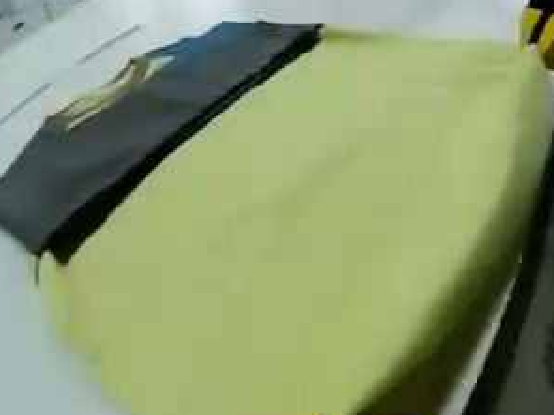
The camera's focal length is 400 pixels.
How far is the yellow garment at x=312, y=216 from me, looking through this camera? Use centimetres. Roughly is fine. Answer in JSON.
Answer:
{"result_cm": 19}
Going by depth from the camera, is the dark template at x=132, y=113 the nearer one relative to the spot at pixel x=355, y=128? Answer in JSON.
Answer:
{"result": false}
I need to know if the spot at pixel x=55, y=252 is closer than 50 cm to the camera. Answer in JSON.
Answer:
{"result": true}
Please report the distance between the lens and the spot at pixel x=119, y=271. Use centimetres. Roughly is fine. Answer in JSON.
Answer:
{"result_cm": 20}
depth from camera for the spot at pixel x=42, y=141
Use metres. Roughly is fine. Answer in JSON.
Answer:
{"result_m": 0.34}
